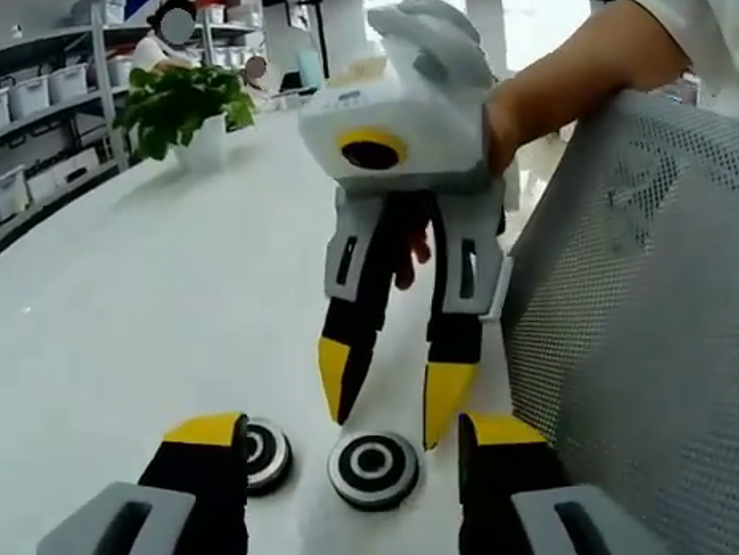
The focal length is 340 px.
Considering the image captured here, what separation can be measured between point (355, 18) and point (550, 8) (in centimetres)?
326.2

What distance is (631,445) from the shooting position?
11.3cm

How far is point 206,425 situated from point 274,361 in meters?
0.134

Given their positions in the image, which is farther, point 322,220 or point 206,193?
point 206,193

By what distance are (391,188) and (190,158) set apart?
72.6cm

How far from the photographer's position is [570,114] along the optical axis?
194mm

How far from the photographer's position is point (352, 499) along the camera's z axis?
128mm

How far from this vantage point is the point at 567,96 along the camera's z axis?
182mm

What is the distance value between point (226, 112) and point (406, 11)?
71.0cm

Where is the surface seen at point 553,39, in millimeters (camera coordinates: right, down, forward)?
(3013, -3820, 3856)

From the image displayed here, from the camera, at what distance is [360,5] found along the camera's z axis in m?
4.184

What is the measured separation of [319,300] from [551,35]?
6076 mm

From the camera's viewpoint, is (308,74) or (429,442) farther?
(308,74)

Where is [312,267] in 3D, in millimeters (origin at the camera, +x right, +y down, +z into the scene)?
(-54, -10, 318)

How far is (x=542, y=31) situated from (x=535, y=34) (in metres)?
0.137

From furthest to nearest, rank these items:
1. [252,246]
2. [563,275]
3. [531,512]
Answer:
1. [252,246]
2. [563,275]
3. [531,512]

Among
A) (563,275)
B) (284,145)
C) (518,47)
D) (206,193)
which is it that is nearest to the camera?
(563,275)

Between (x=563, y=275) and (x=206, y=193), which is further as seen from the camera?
(x=206, y=193)

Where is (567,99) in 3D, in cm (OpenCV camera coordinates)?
(14.1, -12.3, 18.4)

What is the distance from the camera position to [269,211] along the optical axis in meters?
0.445

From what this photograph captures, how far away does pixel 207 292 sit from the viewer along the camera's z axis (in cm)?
29.6

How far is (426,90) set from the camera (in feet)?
0.338

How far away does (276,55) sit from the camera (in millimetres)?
4623
